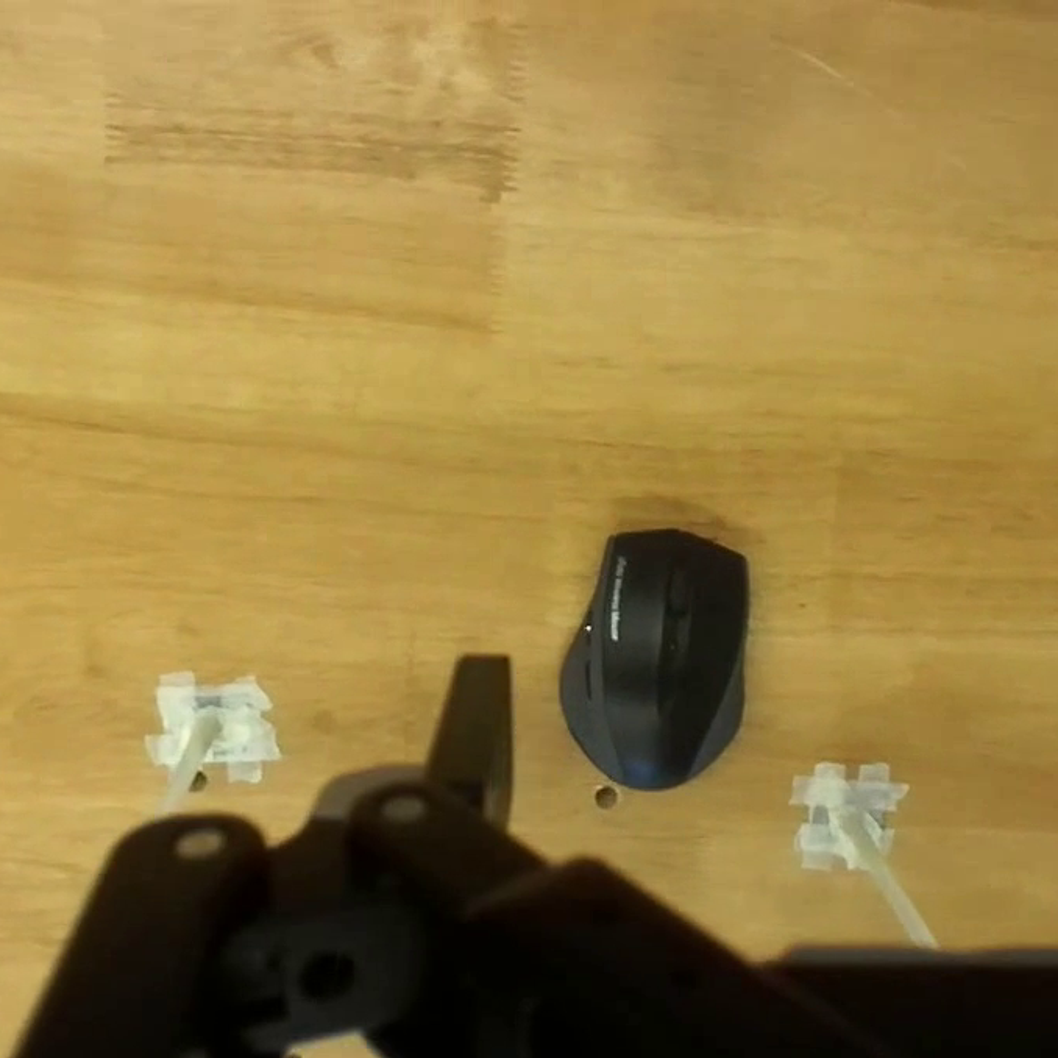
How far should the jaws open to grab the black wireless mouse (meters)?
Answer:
about 0.065 m
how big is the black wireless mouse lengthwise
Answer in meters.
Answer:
about 0.100 m
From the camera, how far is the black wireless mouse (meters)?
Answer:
about 0.421 m
